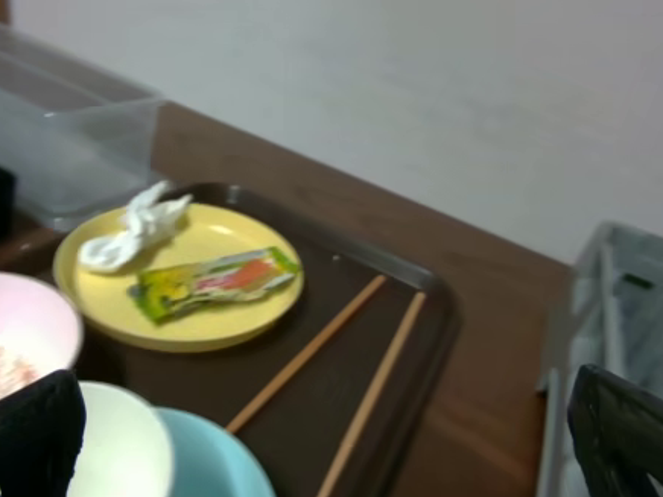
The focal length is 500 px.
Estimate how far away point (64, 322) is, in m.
0.278
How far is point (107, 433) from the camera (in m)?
0.177
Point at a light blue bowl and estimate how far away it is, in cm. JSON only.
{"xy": [221, 478], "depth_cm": 22.0}
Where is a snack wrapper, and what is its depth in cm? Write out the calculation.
Position in the image: (237, 278)
Edge pixels: (134, 300), (298, 268)
Span in the image = √((298 - 134)² + (300 - 268)²) = 167 px
True span ≈ 13.0 cm
Depth = focal length × true span / span in the image = 500 × 13.0 / 167 = 38.9 cm
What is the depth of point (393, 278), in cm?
45.8
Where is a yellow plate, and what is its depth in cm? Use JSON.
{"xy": [221, 233], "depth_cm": 45.6}
